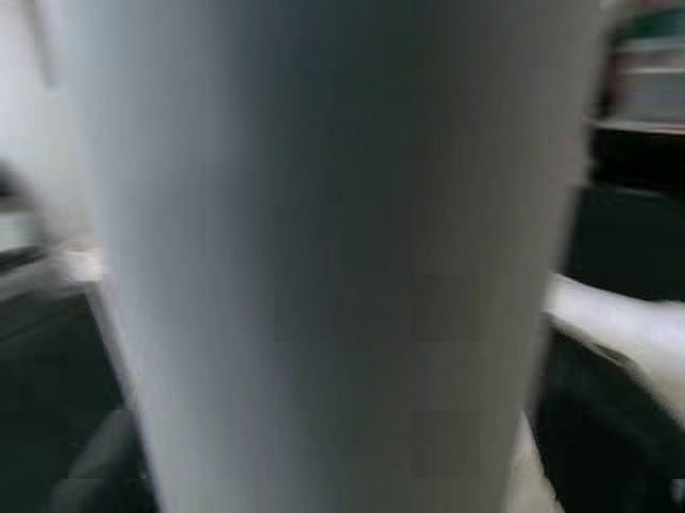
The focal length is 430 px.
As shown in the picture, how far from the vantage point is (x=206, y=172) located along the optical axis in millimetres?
72

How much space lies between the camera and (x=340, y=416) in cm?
7.0

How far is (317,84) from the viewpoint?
2.14 inches

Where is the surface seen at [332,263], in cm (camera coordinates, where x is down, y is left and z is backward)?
(0.2, 0.2, -7.3)

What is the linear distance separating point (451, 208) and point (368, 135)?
0.019 m

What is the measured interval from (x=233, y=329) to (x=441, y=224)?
43mm

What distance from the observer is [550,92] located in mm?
71

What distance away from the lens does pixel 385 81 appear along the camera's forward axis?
0.218 ft

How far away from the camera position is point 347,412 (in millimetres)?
72

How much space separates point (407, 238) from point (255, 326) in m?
0.032

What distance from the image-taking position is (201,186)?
75mm

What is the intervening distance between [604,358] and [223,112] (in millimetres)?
84

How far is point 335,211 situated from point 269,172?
0.014 metres

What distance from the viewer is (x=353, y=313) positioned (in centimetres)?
7.6

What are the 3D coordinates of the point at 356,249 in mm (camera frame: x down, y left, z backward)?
(-1, -2, -75)

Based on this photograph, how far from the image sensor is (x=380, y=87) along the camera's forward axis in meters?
0.067

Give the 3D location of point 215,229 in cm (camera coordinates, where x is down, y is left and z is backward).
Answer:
(-0.4, 2.3, -7.8)
